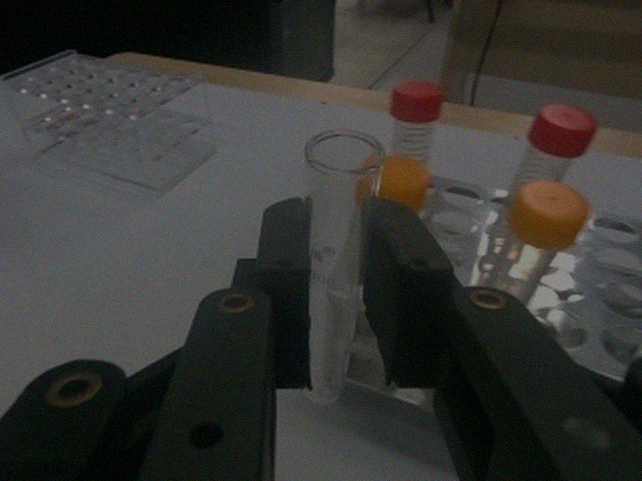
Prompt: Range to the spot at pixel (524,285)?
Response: Around 146 mm.

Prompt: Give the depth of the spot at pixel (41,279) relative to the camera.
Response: Around 280 mm.

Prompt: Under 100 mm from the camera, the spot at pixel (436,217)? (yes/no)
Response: No.

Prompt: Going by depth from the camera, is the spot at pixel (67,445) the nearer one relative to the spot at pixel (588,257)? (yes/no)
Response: Yes.

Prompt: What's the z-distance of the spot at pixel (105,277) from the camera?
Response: Around 282 mm.

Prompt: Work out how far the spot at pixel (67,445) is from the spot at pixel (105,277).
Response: Around 260 mm.

